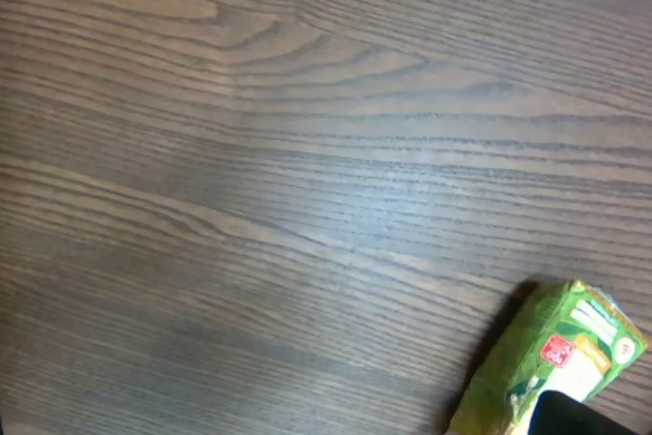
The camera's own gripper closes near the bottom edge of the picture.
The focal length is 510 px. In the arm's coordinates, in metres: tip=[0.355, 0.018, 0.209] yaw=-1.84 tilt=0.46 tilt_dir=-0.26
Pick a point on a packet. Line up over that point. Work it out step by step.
Packet: at (570, 342)
Going straight down, the gripper lands at: (256, 296)
Gap right in the picture ≈ 0.167 m
Gap up in the picture ≈ -0.018 m
Picture right, in the arm's axes = (cos(yaw), sin(yaw)) = (cos(-1.84), sin(-1.84)) = (-0.266, -0.964)
Picture up, in the arm's axes = (-sin(yaw), cos(yaw)) = (0.964, -0.266)
Move = gap right × picture right + gap up × picture up = 0.167 × (-0.266, -0.964) + (-0.018) × (0.964, -0.266) = (-0.062, -0.156) m
Target = tip + move = (0.355, 0.018) + (-0.062, -0.156) = (0.293, -0.138) m
Length of the move = √((-0.062)² + (-0.156)²) = 0.168 m
Lined up before moving (within 0.02 m)? 0.168 ≥ 0.02, so no
